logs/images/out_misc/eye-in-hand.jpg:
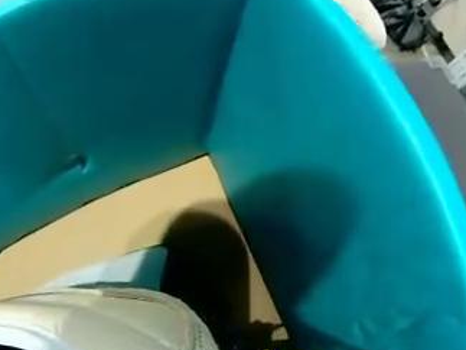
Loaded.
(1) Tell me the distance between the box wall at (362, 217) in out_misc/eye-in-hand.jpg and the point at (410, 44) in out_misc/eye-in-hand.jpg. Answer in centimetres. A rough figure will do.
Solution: 195
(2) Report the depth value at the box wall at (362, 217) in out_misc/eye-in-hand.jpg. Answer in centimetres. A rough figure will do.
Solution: 7
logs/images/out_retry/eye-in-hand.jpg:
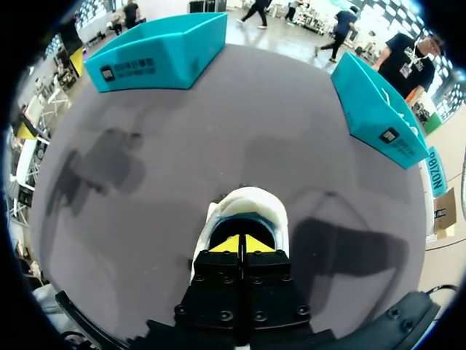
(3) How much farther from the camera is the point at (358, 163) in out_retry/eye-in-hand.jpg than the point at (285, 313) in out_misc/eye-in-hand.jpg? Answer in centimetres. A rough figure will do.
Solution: 13
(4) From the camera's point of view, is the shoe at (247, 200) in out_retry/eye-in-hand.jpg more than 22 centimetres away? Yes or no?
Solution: No
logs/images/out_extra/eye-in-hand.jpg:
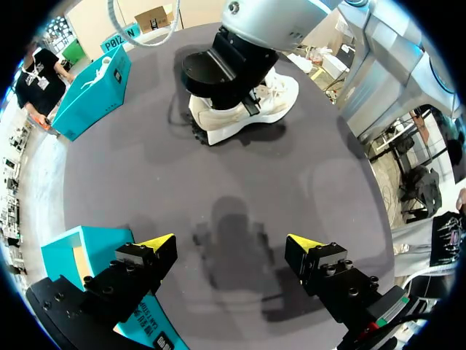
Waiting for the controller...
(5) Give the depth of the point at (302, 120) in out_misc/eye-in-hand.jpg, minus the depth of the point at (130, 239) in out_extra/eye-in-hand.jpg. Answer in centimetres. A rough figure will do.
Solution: -17
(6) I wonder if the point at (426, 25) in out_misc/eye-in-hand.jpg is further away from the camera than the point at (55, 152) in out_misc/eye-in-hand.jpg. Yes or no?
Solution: Yes
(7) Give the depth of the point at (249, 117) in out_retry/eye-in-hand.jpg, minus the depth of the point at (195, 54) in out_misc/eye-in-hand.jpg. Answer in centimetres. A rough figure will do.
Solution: 18
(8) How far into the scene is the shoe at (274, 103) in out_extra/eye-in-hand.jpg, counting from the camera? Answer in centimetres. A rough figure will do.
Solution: 29
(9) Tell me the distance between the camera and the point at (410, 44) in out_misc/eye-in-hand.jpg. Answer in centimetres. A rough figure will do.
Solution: 150
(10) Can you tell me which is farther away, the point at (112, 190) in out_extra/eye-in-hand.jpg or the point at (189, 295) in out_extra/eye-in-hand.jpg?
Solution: point at (112, 190) in out_extra/eye-in-hand.jpg
